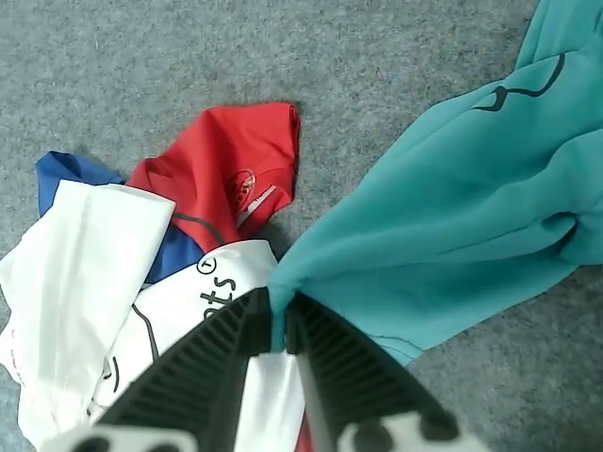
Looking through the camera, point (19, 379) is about 24.5 centimeters away.
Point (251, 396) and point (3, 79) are 36.4 centimeters apart.
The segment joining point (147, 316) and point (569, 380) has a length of 24.0 centimeters.
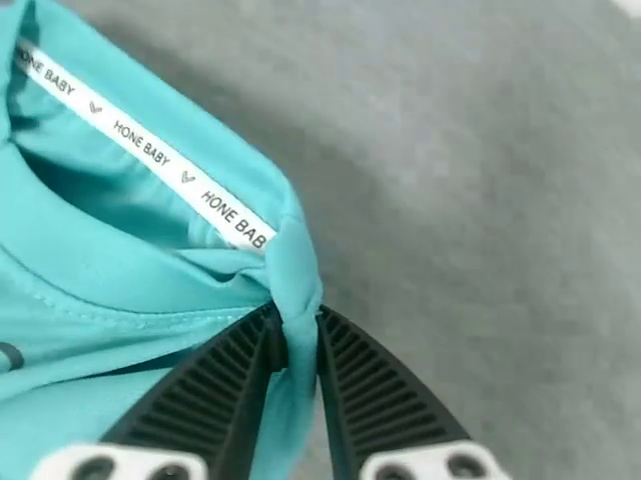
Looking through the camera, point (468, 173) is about 19.1 centimeters away.
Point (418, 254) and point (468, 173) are 4.1 centimeters apart.
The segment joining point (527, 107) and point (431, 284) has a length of 8.8 centimeters.
